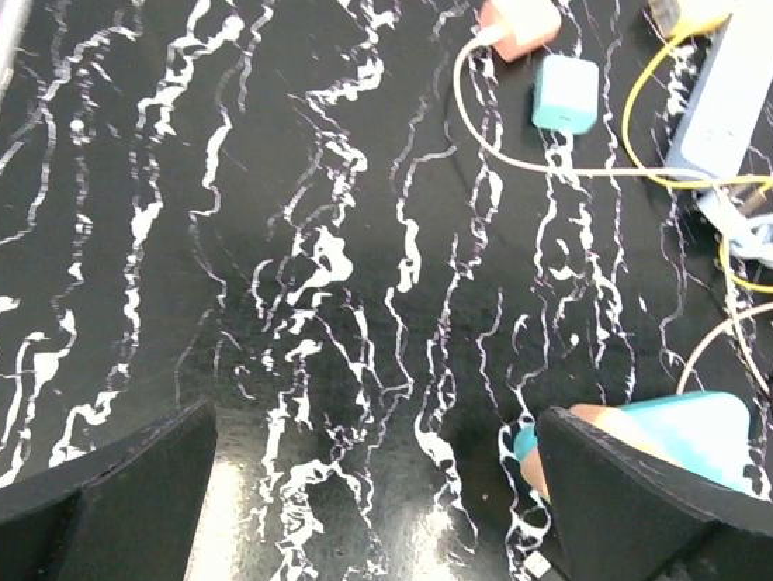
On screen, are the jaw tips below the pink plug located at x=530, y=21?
yes

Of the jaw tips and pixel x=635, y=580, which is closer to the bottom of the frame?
pixel x=635, y=580

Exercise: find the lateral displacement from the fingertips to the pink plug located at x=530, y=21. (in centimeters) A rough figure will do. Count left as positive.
-10

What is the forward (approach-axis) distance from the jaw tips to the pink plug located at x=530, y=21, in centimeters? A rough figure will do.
35

